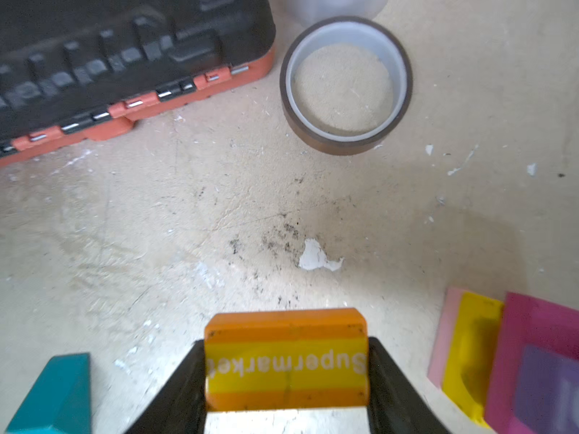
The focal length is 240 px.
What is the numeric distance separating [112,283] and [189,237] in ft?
0.214

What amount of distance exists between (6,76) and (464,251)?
298 mm

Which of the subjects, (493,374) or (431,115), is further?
(431,115)

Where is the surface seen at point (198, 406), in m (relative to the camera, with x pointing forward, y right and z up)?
(0.064, -0.024, -0.046)

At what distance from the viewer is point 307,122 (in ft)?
0.557

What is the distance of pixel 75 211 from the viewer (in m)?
0.183

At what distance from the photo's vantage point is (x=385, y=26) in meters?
0.191

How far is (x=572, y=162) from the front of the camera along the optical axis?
0.588 feet

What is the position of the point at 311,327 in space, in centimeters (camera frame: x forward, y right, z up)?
(8.6, 0.7, -3.6)

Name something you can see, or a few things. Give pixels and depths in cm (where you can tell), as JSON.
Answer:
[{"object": "tower", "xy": [537, 357], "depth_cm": 10.5}, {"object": "orange wood block", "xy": [285, 375]}]

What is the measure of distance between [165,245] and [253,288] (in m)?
0.072

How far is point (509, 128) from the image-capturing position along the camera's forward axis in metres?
0.182

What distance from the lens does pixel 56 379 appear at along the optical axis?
16.1 cm

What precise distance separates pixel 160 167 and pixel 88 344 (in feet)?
0.429

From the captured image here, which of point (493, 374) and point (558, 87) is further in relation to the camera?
point (558, 87)

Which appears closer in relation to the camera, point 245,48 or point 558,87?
point 245,48

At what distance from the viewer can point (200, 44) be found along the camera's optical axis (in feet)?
0.449

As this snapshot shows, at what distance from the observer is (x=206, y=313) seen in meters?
0.174
